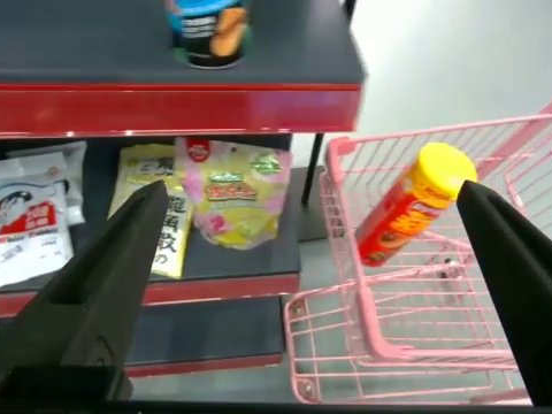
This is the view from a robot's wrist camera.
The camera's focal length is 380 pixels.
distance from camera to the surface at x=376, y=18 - 82.7 in
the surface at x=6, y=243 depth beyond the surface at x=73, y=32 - 12.1 in
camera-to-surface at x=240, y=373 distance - 41.0 in
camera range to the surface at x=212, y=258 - 25.8 in
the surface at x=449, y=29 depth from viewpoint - 83.3 in
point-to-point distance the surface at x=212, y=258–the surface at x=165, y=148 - 9.9 in
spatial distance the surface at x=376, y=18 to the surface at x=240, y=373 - 77.0 in
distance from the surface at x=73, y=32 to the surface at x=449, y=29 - 90.8 in
